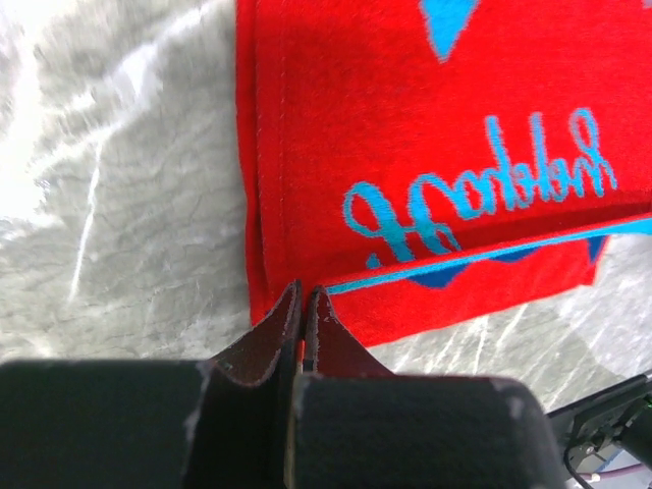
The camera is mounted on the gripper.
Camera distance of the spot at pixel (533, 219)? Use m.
Approximately 0.220 metres.

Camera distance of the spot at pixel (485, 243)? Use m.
Approximately 0.211 metres.

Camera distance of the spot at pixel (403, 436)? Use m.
Approximately 0.030 metres.

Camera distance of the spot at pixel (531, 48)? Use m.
Approximately 0.181 metres.

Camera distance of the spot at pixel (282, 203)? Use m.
Approximately 0.157 metres.

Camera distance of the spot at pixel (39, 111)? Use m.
Approximately 0.115 metres.

